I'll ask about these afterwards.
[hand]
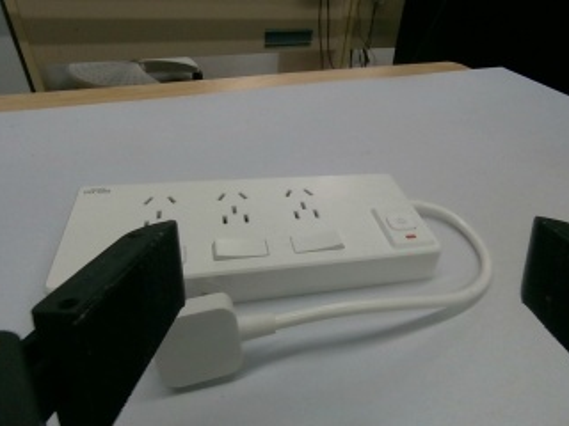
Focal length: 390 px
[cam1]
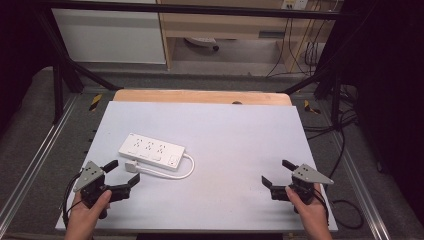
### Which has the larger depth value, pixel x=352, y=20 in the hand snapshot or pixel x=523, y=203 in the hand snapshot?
Pixel x=352, y=20 in the hand snapshot sits farther back.

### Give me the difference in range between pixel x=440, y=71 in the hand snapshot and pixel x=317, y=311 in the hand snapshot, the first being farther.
About 46.6 centimetres.

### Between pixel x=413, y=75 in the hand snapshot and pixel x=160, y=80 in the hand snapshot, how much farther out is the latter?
My estimate is 145.9 centimetres.

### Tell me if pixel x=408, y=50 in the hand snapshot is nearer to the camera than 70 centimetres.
No.

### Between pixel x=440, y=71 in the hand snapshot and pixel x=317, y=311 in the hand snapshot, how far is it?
Somewhere around 60.8 centimetres.

